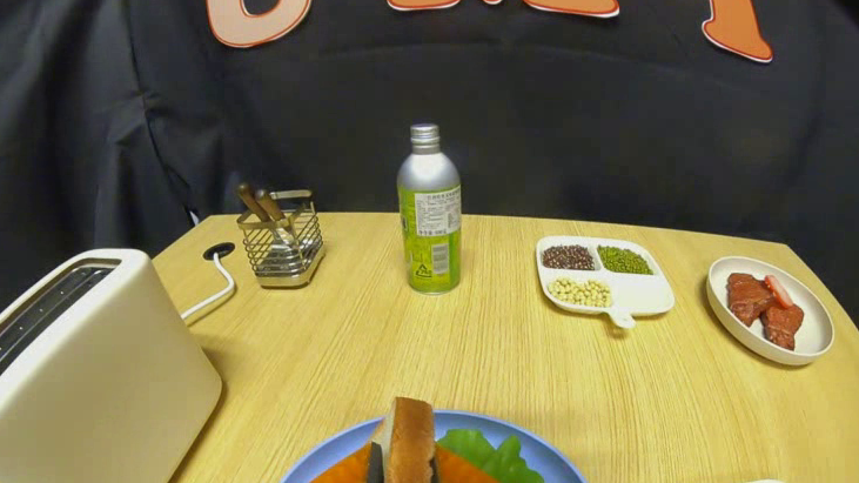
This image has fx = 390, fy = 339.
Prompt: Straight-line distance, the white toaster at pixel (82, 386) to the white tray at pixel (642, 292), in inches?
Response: Around 20 inches

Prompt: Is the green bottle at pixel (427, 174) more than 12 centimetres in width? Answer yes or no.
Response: No

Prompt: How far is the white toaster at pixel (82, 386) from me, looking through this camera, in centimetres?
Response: Around 16 centimetres

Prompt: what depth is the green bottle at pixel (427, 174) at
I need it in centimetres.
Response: Around 35 centimetres

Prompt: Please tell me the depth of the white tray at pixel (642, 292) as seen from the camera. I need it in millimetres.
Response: Around 378 millimetres

